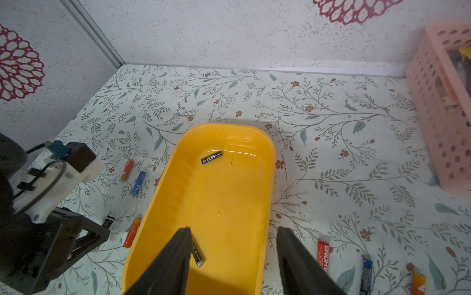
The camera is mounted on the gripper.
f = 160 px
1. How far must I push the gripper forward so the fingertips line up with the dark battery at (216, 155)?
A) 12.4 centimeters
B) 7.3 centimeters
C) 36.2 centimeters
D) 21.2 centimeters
D
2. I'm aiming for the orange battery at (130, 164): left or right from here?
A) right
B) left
B
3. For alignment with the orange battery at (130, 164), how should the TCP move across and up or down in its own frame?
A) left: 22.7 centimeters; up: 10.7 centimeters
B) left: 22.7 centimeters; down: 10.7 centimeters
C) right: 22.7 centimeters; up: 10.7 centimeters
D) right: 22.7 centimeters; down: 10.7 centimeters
B
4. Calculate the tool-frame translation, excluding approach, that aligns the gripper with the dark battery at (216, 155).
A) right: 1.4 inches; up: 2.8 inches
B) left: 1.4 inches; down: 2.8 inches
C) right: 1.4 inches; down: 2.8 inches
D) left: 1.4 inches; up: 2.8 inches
B
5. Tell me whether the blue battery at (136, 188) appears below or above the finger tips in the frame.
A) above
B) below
A
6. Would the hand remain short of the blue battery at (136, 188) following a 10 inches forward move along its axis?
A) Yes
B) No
B
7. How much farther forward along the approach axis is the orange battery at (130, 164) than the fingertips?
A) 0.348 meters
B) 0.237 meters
B
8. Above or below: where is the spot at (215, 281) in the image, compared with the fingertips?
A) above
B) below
B
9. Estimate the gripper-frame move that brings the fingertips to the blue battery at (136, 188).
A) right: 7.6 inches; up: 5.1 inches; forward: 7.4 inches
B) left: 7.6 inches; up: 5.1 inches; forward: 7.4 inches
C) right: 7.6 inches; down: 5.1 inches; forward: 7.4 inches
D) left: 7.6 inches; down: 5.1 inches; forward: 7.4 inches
D
